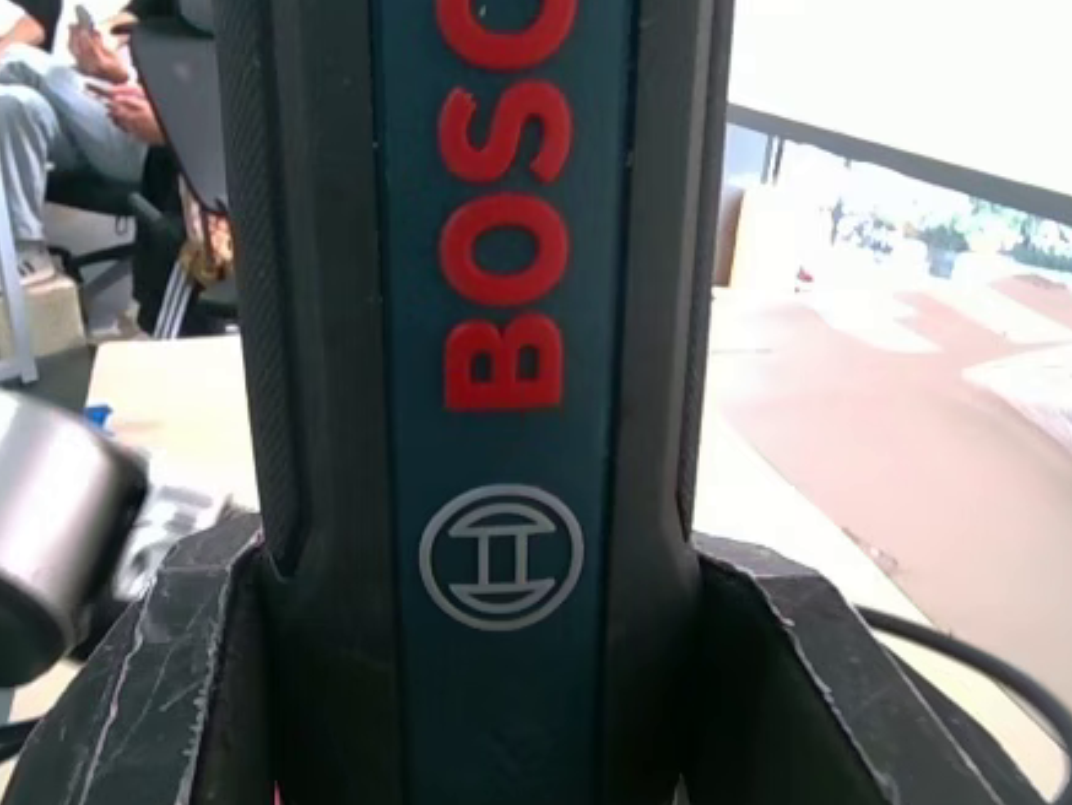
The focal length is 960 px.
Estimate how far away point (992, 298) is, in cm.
78.4
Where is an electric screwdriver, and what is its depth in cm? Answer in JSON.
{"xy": [477, 47], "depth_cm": 5.8}
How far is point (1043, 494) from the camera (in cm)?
51.7
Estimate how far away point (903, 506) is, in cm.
50.7
